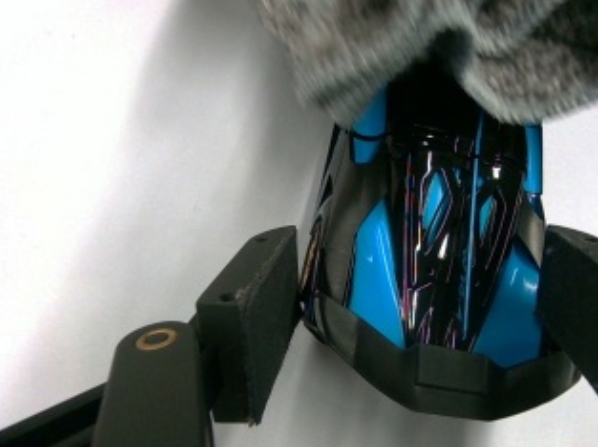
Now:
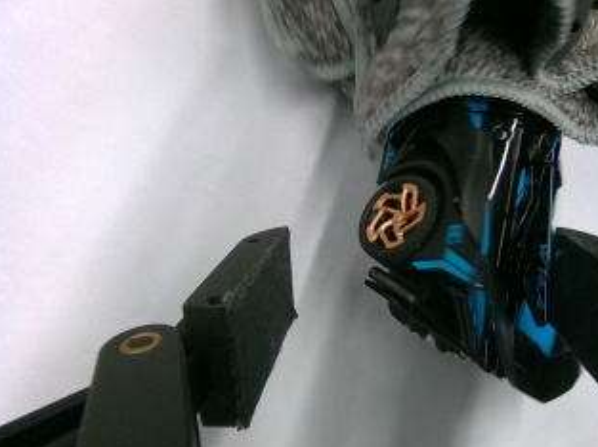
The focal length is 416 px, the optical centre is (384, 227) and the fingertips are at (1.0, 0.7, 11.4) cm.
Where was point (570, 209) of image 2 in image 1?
[577, 191]
